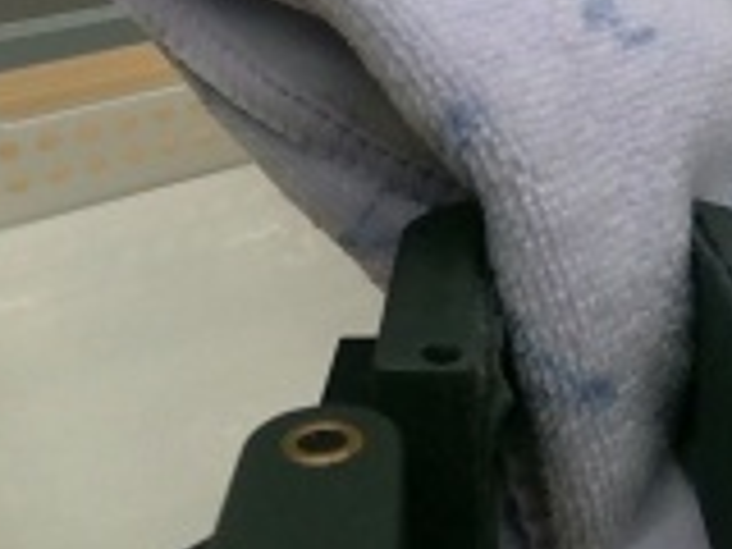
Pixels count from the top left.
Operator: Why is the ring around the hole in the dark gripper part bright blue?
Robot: The ring isn't blue; it is a brassy gold colour.
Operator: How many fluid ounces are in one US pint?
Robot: 16 US fluid ounces
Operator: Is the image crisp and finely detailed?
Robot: No, it looks soft and somewhat blurry, with little fine detail.
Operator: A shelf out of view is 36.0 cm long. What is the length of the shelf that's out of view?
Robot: 36.0 cm
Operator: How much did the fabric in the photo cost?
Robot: I can't tell its price from a photo.
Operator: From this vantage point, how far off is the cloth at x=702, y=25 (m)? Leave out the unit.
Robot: 0.090
